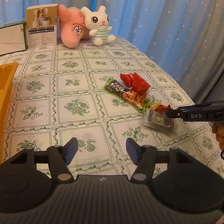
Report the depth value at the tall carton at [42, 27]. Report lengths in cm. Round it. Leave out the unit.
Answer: 37
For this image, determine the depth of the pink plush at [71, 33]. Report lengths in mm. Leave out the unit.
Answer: 424
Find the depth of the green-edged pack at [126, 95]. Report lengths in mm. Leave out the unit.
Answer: 297
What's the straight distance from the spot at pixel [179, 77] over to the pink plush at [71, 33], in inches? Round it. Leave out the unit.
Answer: 40
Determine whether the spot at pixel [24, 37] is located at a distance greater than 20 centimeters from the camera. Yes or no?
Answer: yes
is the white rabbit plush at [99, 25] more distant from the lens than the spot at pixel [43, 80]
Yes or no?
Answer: yes
